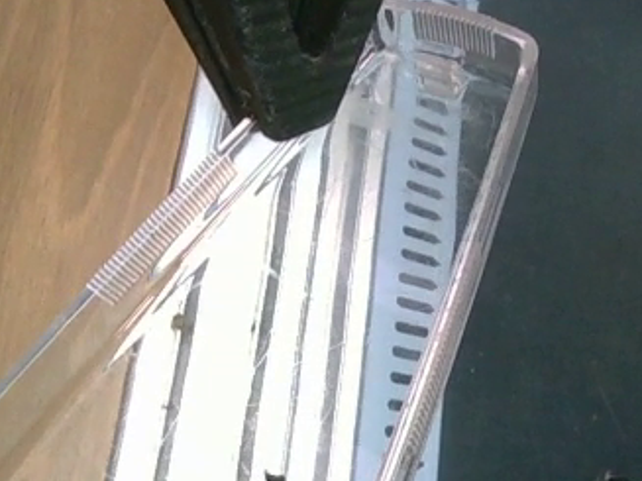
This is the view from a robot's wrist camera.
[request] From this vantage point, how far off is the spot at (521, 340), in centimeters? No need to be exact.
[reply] 36 centimeters
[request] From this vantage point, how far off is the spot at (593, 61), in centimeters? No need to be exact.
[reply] 44 centimeters
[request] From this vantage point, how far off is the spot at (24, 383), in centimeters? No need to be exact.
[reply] 14 centimeters
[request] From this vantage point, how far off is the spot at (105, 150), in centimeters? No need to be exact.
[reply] 30 centimeters
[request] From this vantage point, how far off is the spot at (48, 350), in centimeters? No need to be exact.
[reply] 15 centimeters
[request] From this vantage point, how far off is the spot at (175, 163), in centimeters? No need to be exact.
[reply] 31 centimeters
